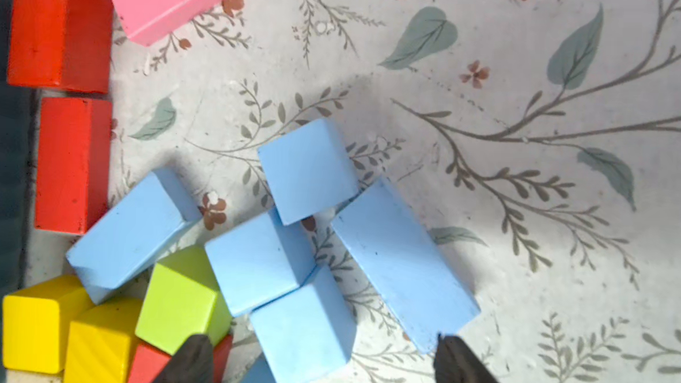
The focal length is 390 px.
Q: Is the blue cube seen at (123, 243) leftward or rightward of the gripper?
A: Left.
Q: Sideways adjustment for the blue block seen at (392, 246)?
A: Right by 0.026 metres.
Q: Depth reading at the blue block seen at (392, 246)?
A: 0.154 metres.
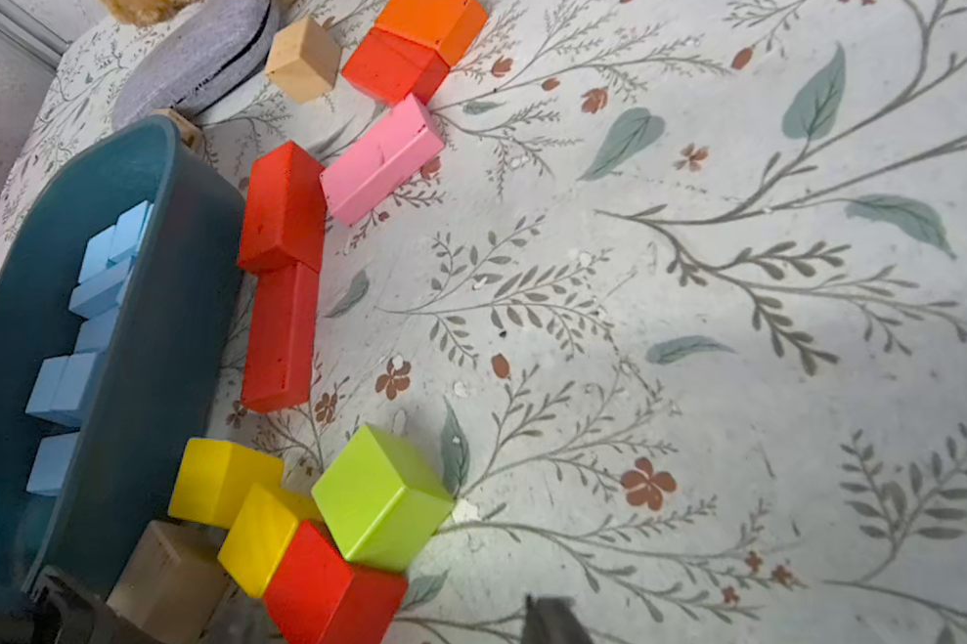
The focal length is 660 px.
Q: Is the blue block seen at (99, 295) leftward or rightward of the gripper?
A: Left.
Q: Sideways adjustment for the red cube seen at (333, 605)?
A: Left by 0.020 metres.
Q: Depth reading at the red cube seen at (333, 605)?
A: 0.202 metres.
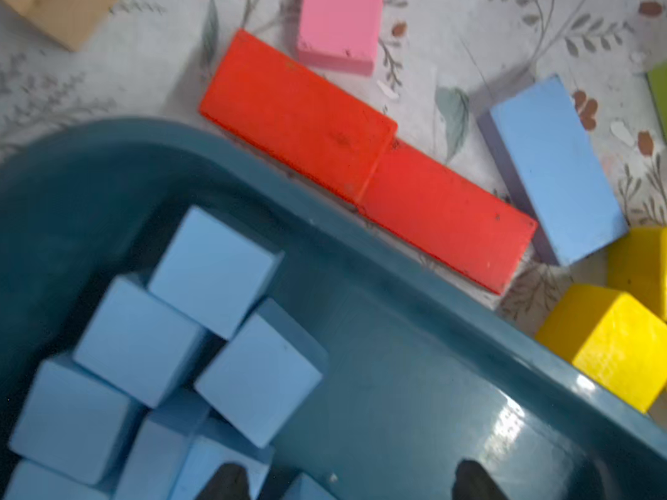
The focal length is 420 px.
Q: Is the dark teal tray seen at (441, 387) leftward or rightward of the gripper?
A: Right.
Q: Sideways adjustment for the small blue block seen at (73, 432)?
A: Left by 0.084 metres.
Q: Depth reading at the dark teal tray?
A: 0.158 metres.
